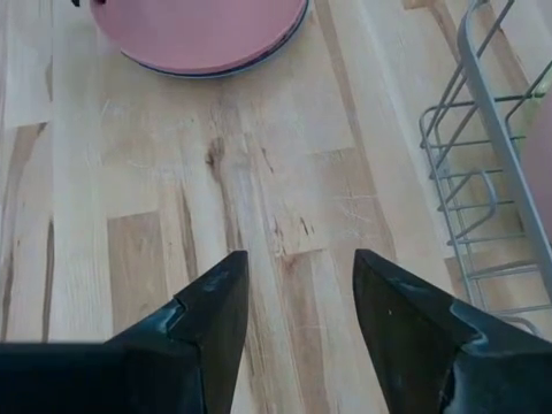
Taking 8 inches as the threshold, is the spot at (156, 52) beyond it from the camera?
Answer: Yes.
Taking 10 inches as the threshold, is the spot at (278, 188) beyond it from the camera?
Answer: Yes.
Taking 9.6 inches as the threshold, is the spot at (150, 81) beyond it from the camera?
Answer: Yes.
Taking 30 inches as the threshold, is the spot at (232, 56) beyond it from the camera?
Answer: No.
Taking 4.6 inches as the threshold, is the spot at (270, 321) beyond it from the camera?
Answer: Yes.
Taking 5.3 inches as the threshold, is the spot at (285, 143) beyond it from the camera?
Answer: Yes.
